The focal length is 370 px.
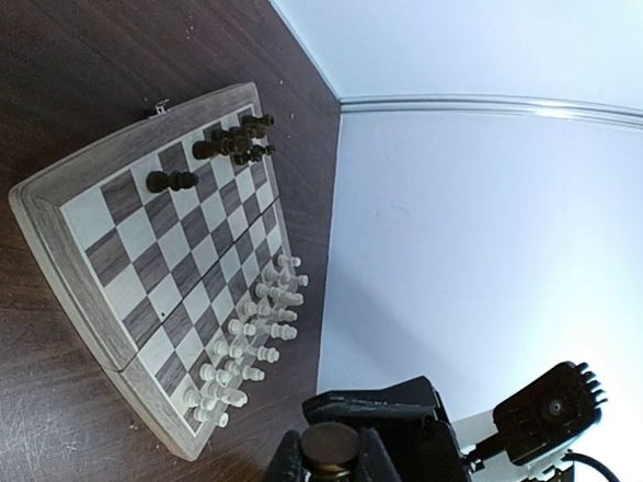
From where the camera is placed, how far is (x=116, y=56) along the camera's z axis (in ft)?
0.764

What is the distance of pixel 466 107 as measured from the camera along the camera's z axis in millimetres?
717

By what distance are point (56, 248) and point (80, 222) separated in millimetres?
24

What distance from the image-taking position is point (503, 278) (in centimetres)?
65.9

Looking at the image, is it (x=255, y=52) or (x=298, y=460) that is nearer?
(x=298, y=460)

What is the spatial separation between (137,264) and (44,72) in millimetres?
152

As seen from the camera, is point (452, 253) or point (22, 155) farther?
point (452, 253)

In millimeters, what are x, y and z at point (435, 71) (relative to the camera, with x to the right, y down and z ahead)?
(218, -328, 640)

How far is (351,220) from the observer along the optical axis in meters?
0.781

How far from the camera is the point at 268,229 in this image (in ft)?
1.433

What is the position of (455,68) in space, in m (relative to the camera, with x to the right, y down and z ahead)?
(0.250, -0.328, 0.615)

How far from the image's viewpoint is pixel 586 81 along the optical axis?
549 millimetres

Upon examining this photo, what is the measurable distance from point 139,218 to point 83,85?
108 millimetres

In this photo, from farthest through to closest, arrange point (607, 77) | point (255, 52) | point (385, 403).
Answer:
point (607, 77)
point (255, 52)
point (385, 403)

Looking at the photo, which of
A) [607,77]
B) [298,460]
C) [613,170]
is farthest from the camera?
[613,170]

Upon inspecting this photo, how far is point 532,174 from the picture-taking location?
668 mm

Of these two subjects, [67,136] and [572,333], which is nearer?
[67,136]

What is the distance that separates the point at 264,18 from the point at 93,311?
418 mm

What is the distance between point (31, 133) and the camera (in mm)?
177

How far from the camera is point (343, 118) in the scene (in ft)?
2.708

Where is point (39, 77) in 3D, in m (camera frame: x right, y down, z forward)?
(-0.182, -0.108, 0.175)

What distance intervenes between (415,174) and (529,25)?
1.258ft

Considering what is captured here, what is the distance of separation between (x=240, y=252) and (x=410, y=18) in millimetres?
440
